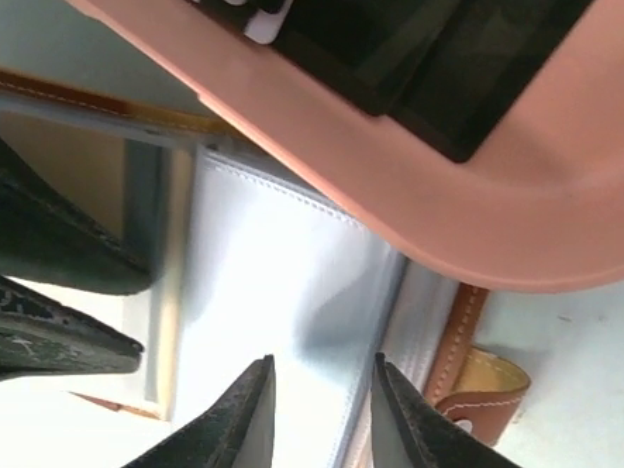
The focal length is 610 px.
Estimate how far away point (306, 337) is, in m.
0.159
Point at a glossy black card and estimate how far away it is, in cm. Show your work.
Position in the image: (523, 6)
Edge pixels: (461, 7), (541, 67)
Span in pixels = sqrt((541 - 461)^2 + (67 - 7)^2) = 100 px
Actual span ≈ 2.0 cm
Distance = focal length * actual span / span in pixels = 610 * 2.0 / 100 = 12.2 cm
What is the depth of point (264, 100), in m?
0.117
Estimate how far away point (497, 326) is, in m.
0.160
